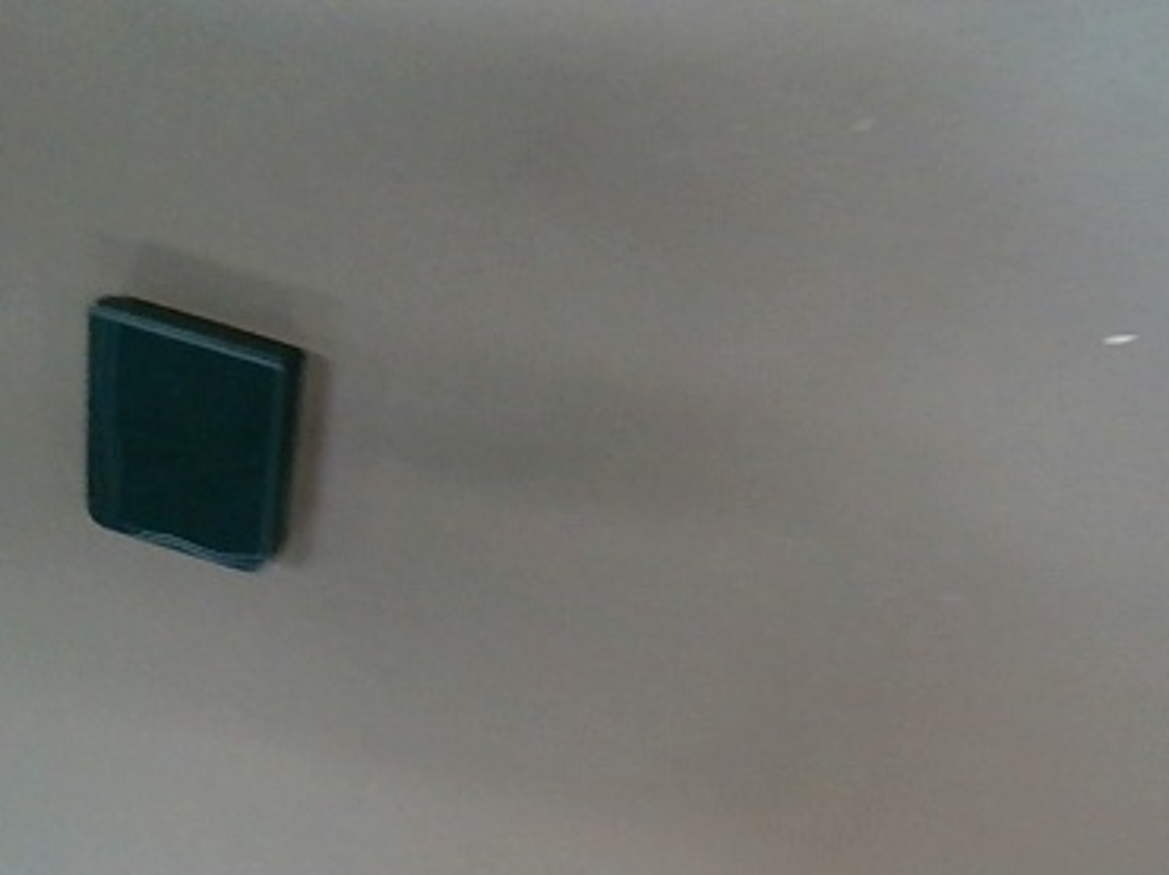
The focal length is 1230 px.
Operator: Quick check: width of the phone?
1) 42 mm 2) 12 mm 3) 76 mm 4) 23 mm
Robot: 3
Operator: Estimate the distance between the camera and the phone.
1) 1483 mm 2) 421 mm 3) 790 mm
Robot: 2
